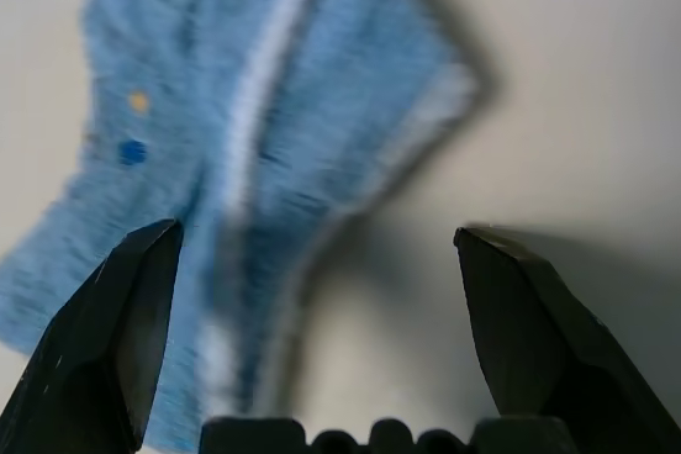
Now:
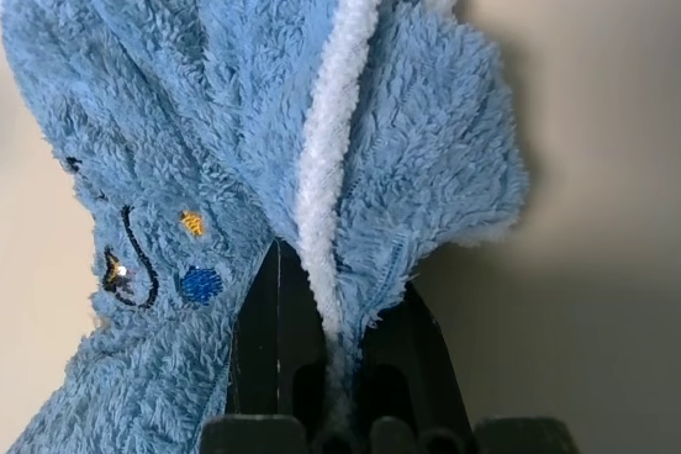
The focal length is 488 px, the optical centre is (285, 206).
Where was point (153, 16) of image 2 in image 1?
out of view
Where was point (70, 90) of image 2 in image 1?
out of view
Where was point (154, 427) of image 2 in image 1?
out of view
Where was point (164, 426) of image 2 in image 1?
out of view
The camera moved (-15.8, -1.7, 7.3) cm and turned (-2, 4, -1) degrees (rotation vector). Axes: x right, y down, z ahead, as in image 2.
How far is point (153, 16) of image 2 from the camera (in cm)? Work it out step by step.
Same point in image 1: out of view, so can't triangulate
Depth ~ 11.9 cm
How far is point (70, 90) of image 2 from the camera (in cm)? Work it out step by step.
Same point in image 1: out of view, so can't triangulate
Depth ~ 12.9 cm
